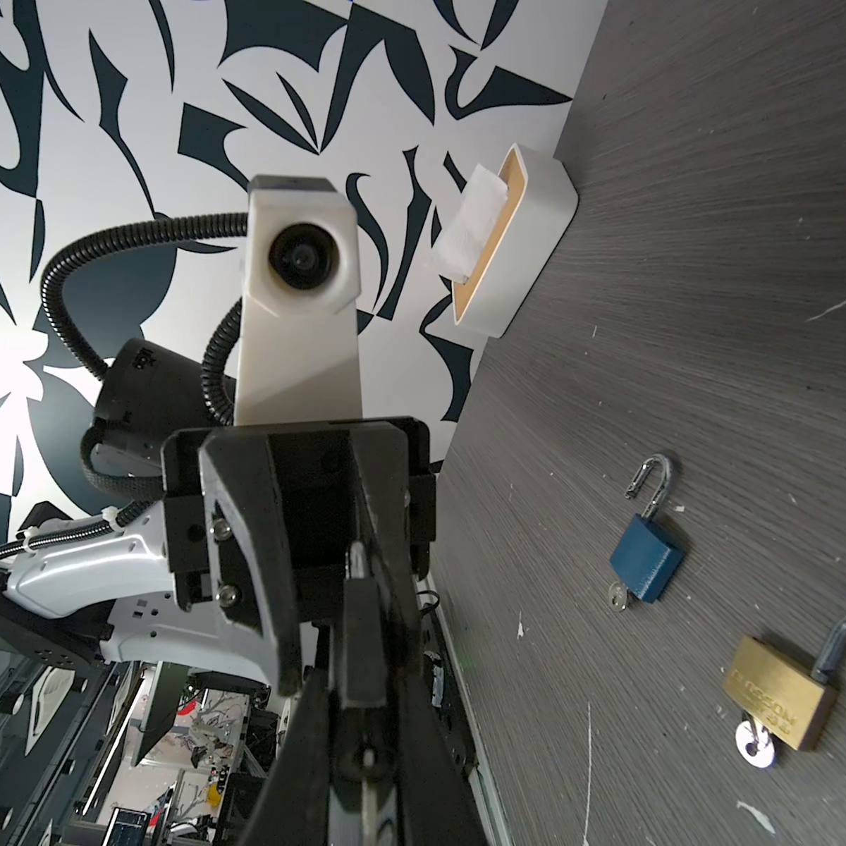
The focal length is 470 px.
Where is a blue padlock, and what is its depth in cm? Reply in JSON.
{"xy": [648, 556], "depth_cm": 27.2}
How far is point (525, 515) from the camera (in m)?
0.440
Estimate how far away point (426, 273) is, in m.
0.688
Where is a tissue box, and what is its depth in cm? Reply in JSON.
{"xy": [541, 201], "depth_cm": 48.7}
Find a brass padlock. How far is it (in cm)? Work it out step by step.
Position in the image: (770, 685)
Opposite edges: (758, 718), (797, 664)
Apparent size = √((797 − 758)² + (718 − 664)²) = 67 px
Real size ≈ 2.7 cm
Distance = focal length × real size / apparent size = 470 × 2.7 / 67 = 18.9 cm
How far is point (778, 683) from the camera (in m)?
0.196
